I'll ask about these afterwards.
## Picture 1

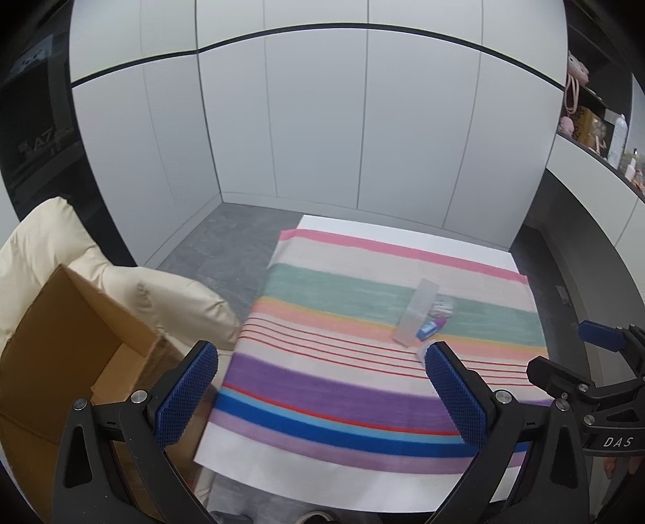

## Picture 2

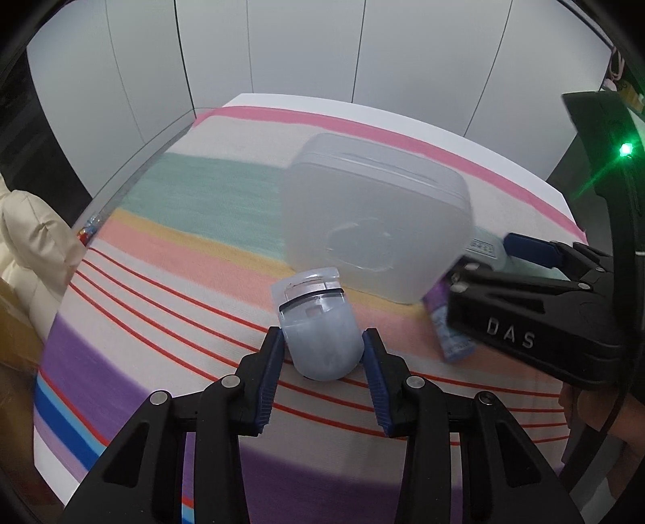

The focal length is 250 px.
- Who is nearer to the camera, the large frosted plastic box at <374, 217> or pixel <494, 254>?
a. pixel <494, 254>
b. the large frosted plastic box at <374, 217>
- b
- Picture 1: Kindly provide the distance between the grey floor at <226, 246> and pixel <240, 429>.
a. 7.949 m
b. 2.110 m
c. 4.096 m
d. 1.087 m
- d
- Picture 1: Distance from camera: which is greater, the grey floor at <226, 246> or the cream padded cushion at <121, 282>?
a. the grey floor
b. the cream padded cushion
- a
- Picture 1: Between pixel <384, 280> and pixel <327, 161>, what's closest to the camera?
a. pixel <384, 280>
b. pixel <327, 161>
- a
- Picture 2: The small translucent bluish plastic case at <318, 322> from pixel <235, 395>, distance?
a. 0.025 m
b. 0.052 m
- b
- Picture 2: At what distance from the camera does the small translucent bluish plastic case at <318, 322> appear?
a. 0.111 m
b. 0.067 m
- a
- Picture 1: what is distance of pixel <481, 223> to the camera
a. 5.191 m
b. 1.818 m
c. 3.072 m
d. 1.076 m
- d
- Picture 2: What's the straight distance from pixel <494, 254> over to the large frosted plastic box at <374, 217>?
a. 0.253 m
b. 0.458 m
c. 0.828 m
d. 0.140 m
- d
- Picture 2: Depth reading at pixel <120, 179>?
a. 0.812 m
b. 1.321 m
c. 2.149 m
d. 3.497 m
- a
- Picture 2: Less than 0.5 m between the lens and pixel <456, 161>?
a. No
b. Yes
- b
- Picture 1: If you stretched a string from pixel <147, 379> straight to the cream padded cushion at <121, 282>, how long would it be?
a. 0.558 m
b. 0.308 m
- b
